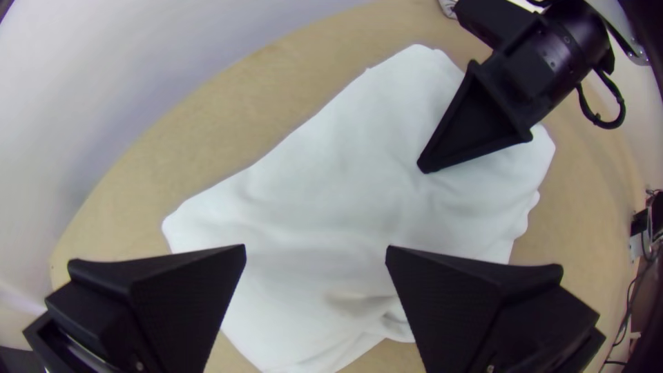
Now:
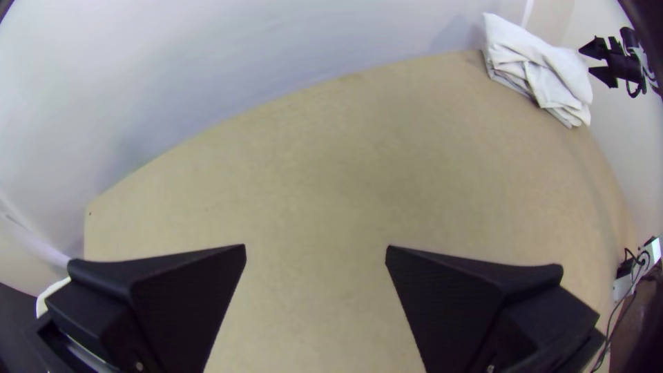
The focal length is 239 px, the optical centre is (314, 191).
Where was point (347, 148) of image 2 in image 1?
[259, 142]
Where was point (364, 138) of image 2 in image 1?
[281, 123]
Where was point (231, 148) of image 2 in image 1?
[140, 173]
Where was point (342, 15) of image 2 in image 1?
out of view
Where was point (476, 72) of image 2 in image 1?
[429, 12]
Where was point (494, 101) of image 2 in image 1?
[456, 40]
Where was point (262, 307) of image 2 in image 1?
hidden
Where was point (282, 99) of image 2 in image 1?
[188, 99]
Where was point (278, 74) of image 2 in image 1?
[188, 69]
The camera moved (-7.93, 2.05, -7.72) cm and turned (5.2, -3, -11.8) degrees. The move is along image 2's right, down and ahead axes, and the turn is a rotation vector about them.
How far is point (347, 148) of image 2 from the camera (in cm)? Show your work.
In image 1: (259, 142)
Lens distortion: small
Corrected for the turn = (259, 142) rotated by (-5.2, 3, 11.8) degrees = (281, 156)
Parallax in x = 281 - 347 = -66 px
Pixels from centre = 281 - 314 = -33 px
Depth = (focal length * move right - pixels from centre * move ahead) / parallax = (239 * (-7.93) - (-33) * (-7.72)) / (-66) = (-1895.27 - 254.76) / (-66) = -2150.03 / (-66) = 32.6 cm
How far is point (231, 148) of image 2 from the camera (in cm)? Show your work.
In image 1: (140, 173)
Lens distortion: too large to triangulate
Depth: about 34.0 cm
